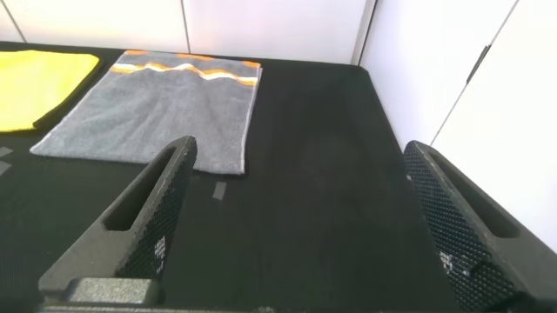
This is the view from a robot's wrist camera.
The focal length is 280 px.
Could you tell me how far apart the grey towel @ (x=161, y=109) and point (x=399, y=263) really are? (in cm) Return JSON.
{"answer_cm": 44.8}

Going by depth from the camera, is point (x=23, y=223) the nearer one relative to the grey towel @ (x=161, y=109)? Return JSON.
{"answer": true}

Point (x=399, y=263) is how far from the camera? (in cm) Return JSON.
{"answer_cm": 33.5}

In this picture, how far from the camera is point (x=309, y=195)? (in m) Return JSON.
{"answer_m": 0.401}

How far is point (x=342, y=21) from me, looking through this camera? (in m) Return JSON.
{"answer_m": 0.653}

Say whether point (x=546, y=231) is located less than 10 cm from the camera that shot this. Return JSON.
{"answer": false}

